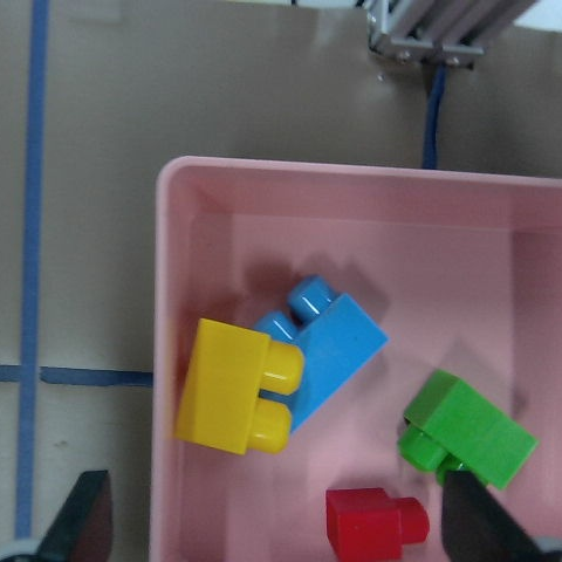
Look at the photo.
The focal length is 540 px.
Aligning the TCP with the green block @ (458, 430) requires a shift to the right.
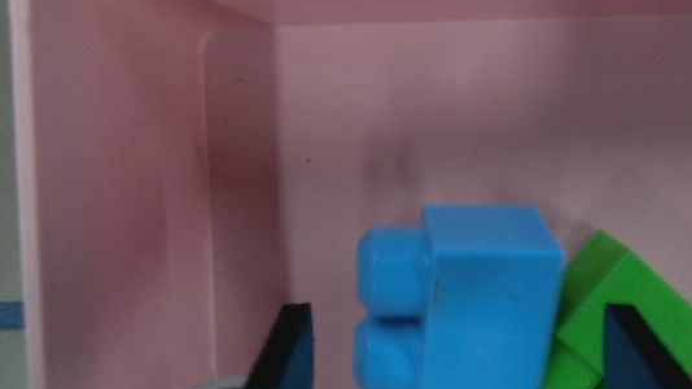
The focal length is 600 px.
Aligning the TCP with the green block @ (605, 274) requires a shift to the right.
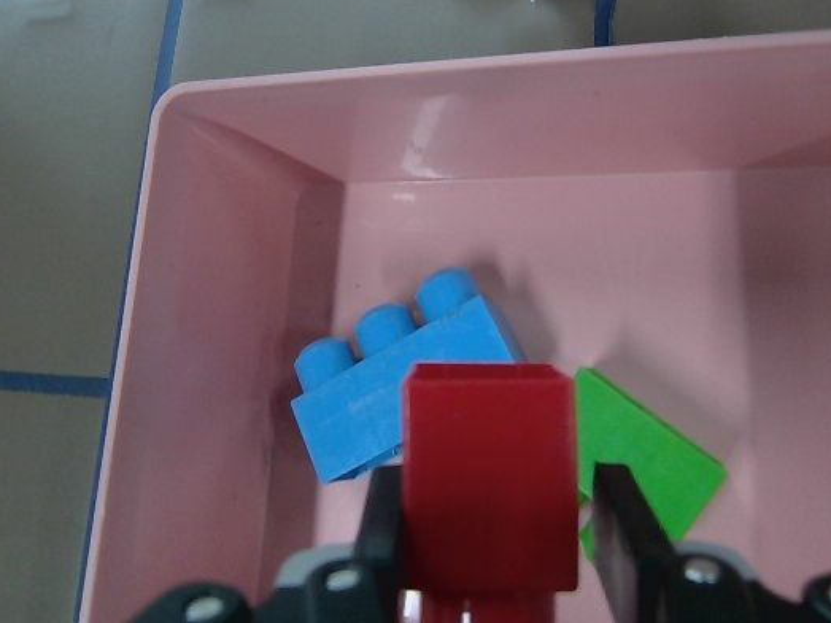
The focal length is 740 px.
Aligning the TCP with the blue block @ (348, 412) requires a shift to the left.
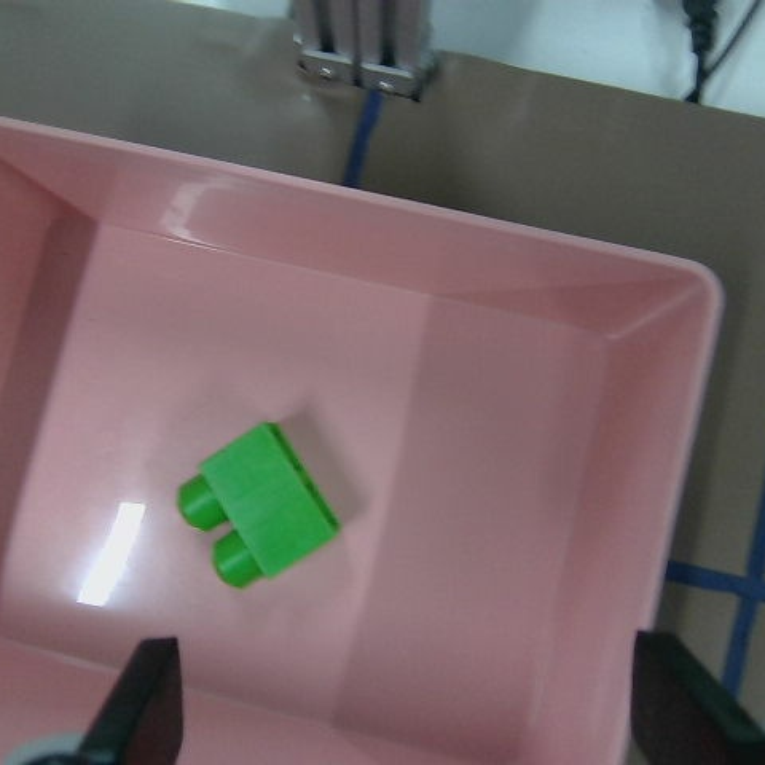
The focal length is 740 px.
Aligning the TCP with the green block @ (254, 485) requires a shift to the left.
